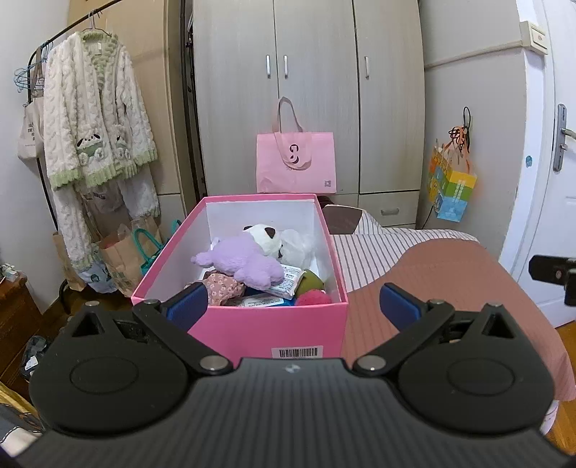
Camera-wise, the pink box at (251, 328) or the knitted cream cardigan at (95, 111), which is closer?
the pink box
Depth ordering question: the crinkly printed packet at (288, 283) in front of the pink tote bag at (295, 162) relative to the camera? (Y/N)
Y
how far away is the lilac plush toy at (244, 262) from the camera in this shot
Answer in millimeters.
330 millimeters
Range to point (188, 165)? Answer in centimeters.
132.0 centimeters
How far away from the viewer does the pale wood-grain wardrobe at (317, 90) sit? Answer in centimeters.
103.2 centimeters
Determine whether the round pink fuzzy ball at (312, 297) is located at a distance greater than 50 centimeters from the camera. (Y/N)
N
